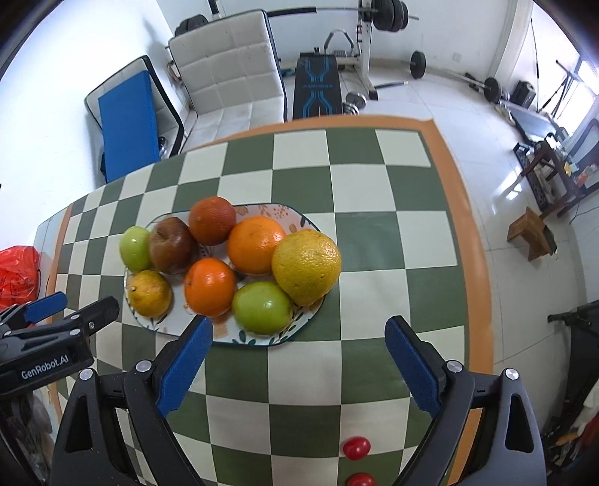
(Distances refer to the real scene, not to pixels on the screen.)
Distance, the spot at (x=225, y=140) to the spot at (x=337, y=91)?

117.3 centimeters

Which is closer to where the photo was taken from, the spot at (x=225, y=140) or the spot at (x=467, y=267)?

The spot at (x=467, y=267)

How far into the scene is the spot at (x=453, y=126), counting from the camera?

118.3 centimeters

The spot at (x=337, y=91) nearer to the lens than the spot at (x=294, y=230)? (yes/no)

No

Checking: how far is the spot at (x=277, y=224) from my camera right now?

23.0 centimeters

how far away is the spot at (x=467, y=267) from the spot at (x=277, y=224)

23.9 centimeters

Work out how far the spot at (x=433, y=186) is from the camera's viewpoint.

27.2 centimeters

